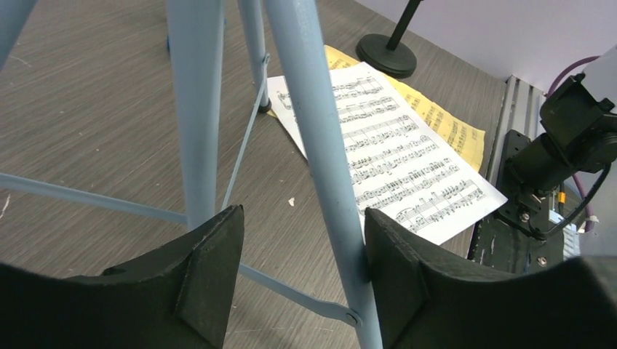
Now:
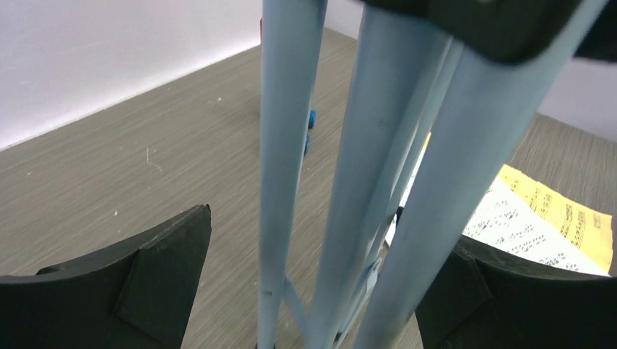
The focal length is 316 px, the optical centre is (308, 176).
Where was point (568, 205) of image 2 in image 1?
[455, 122]
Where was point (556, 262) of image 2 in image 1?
[442, 165]
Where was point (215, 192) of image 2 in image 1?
[105, 94]
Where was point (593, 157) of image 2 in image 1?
[476, 86]
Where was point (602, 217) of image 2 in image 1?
[478, 131]
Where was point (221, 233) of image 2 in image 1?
[115, 136]
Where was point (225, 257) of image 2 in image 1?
[120, 159]
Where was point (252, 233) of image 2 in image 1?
[152, 136]
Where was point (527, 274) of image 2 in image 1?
on the gripper
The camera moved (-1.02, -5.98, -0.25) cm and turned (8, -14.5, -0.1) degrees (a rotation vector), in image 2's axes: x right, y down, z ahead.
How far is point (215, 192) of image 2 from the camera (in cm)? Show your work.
In image 1: (105, 94)
Lens distortion: small
Without the rotation = (105, 94) rotated by (-8, 14.5, 0.1) degrees = (207, 146)
Parallax in y = 146 - 192 = -46 px
Pixels from centre = 146 - 176 = -30 px
Depth = (focal length * move down - pixels from centre * move ahead) / parallax = (316 * (-5.98) - (-30) * (-0.25)) / (-46) = (-1889.68 - 7.5) / (-46) = -1897.18 / (-46) = 41.2 cm
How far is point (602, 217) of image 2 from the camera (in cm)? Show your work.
In image 1: (478, 131)
Lens distortion: small
Without the rotation = (478, 131) rotated by (-8, 14.5, 0.1) degrees = (598, 172)
Parallax in y = 172 - 217 = -45 px
Pixels from centre = 172 - 176 = -4 px
Depth = (focal length * move down - pixels from centre * move ahead) / parallax = (316 * (-5.98) - (-4) * (-0.25)) / (-45) = (-1889.68 - 1) / (-45) = -1890.68 / (-45) = 42.0 cm
